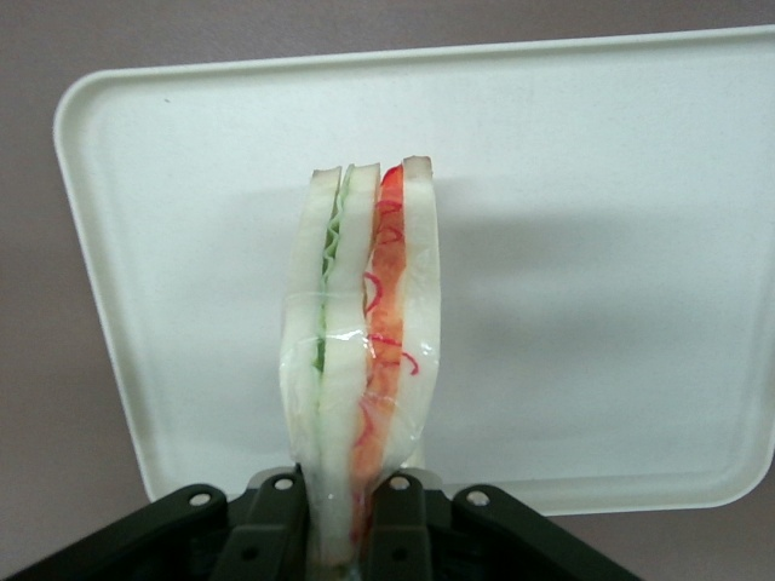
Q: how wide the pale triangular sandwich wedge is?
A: ~47 mm
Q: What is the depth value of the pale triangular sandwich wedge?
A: ~135 mm
